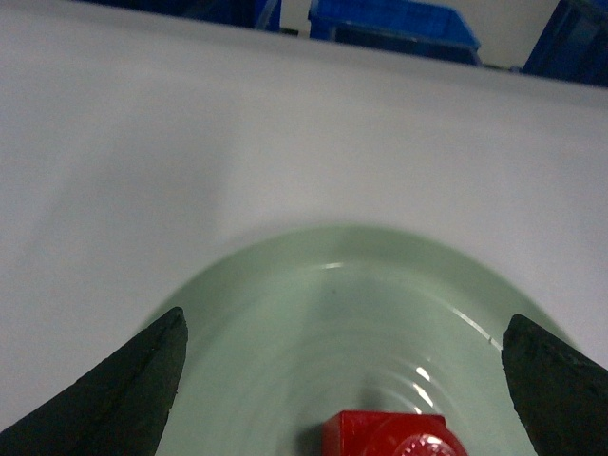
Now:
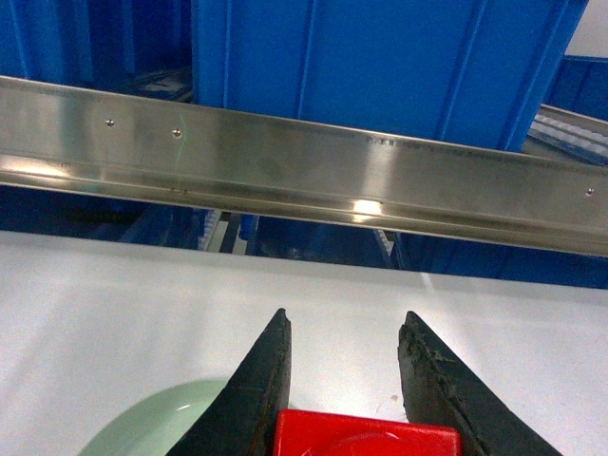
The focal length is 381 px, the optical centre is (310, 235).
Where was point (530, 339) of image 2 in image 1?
out of view
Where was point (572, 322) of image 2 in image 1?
out of view
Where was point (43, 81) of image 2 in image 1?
out of view
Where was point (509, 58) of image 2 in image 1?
out of view
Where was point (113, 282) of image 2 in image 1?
[165, 70]
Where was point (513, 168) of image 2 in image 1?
out of view
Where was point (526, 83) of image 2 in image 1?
out of view
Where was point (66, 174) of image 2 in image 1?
out of view
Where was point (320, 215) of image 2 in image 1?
out of view
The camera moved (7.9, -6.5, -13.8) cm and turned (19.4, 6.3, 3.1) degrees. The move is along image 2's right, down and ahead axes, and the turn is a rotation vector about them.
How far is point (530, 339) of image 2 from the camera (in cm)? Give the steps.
Match in image 1: out of view, so can't triangulate
Depth ≈ 42.5 cm
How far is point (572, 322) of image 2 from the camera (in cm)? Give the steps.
Match in image 1: out of view, so can't triangulate
Depth ≈ 46.0 cm
